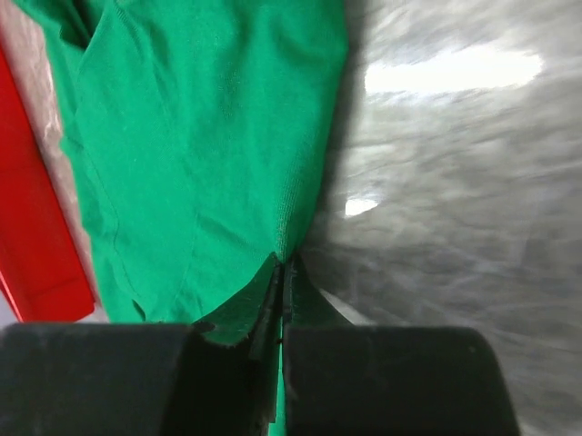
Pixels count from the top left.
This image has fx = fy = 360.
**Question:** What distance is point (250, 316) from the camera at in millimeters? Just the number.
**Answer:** 82

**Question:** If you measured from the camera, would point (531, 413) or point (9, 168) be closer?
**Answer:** point (531, 413)

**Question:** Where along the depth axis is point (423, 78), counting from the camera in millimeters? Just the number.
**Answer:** 91

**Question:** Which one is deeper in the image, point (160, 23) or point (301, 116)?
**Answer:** point (160, 23)

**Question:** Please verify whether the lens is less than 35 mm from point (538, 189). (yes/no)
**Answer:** no

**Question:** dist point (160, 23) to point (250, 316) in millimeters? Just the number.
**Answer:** 137

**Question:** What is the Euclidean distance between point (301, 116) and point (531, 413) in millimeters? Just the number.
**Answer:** 110

